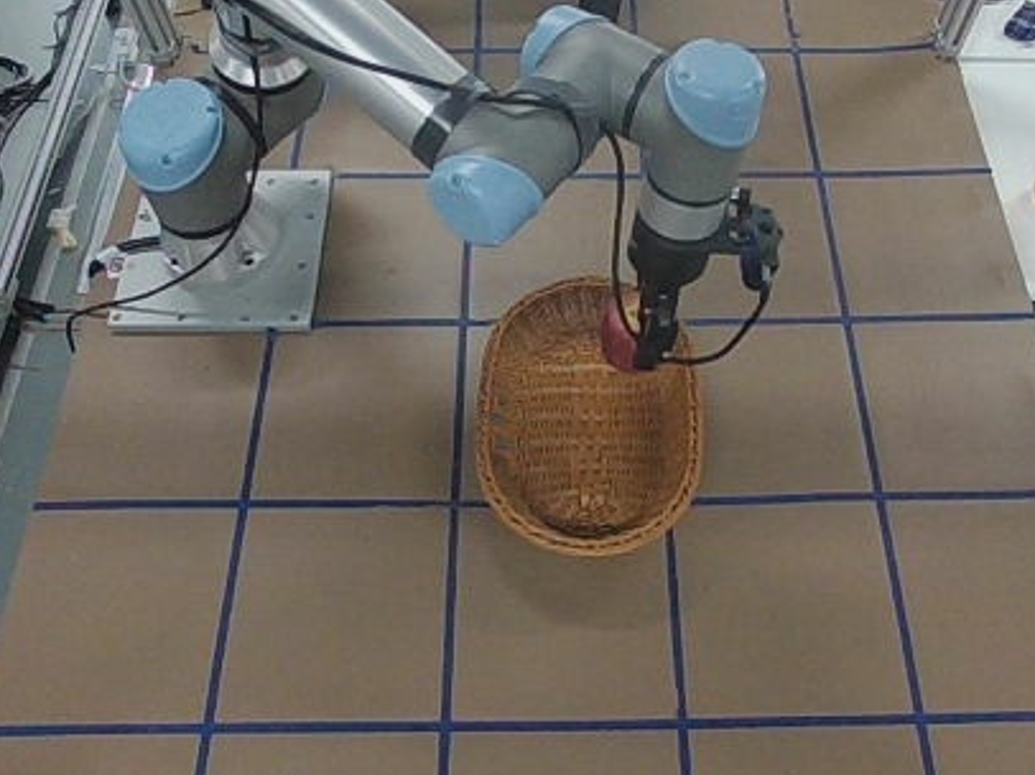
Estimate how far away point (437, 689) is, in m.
0.959
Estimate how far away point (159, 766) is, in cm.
92.7
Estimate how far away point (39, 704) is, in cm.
95.3
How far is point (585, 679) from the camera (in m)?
0.966
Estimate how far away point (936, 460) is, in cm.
108.4
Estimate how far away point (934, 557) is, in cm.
102.6
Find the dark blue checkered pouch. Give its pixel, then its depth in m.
(1026, 24), 1.518 m
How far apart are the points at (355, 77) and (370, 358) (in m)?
0.526
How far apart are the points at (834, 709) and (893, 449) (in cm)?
30.5
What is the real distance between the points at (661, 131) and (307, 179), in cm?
72.3
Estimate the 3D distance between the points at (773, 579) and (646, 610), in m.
0.142
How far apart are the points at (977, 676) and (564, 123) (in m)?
0.703
